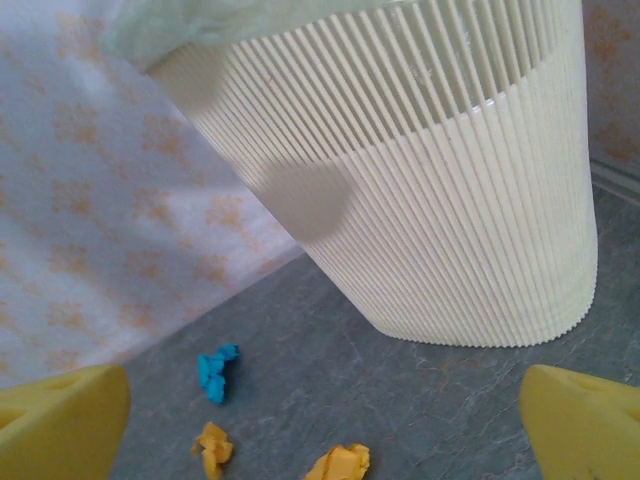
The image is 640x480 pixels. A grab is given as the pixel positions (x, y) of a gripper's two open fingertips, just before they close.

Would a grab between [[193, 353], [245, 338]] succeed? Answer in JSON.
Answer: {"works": false, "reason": "slips"}

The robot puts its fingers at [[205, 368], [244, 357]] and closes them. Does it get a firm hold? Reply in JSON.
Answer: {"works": true}

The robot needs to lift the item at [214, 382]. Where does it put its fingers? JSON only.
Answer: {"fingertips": [[198, 383], [247, 366]]}

